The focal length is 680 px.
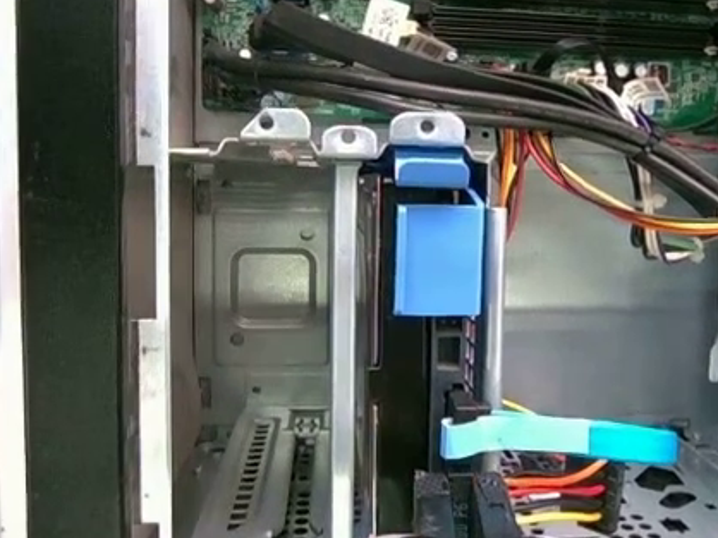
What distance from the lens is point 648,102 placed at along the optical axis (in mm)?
286

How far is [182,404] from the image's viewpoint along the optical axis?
0.872 ft

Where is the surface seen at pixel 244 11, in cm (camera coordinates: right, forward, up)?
(-4.7, 28.1, 10.7)

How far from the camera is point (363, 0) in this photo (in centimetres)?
28.3

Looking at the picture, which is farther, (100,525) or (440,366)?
(440,366)

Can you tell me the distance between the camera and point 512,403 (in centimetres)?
32.3

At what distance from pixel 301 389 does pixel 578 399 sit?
0.134 m

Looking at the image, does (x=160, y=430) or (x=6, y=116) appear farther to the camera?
(x=6, y=116)

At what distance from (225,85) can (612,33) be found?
16.7 cm

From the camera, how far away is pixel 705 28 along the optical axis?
283 mm

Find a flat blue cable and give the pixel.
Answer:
[559, 442]

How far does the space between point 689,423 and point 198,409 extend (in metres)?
0.236

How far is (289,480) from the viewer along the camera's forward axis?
246mm

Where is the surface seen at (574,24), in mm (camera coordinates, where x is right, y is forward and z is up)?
(93, 280, 105)

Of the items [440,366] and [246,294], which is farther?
[246,294]

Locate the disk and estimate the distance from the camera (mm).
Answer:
[435,322], 164 mm

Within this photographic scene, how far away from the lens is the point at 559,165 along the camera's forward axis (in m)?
0.236

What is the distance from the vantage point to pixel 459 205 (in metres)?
0.164
